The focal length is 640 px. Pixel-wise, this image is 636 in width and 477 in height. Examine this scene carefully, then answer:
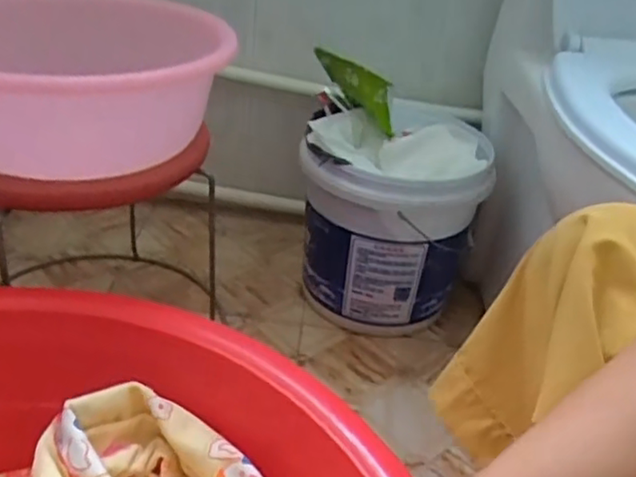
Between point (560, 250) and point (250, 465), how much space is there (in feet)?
0.981

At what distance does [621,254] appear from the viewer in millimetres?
387

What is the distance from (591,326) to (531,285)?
7.0 cm

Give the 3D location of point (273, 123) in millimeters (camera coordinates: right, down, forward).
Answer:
(-74, -190, 1050)

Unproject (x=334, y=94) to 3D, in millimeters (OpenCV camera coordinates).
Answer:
(24, -206, 913)

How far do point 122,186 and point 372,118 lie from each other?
371 mm

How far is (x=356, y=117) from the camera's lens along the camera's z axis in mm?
821

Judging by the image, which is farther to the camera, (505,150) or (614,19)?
(614,19)

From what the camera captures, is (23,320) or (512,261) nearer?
(23,320)

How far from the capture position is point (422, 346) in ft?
2.987

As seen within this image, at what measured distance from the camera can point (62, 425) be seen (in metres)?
0.518

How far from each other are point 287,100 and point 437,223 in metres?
0.349

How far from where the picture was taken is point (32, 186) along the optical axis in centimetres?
58.2

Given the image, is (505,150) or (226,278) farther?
(226,278)

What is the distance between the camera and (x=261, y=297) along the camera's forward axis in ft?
3.184

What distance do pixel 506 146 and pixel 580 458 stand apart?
1.887 ft

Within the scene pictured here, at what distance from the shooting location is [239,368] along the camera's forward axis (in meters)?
0.546

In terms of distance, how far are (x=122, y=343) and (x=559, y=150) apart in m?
0.592

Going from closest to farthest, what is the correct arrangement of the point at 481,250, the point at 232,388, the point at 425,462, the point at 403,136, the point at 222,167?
1. the point at 232,388
2. the point at 425,462
3. the point at 403,136
4. the point at 481,250
5. the point at 222,167

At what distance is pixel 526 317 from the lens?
45.5 cm

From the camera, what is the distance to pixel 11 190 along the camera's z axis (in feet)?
1.911

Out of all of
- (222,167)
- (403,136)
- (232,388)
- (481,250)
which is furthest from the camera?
(222,167)

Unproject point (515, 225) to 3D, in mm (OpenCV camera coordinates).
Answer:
(287, -19, 937)
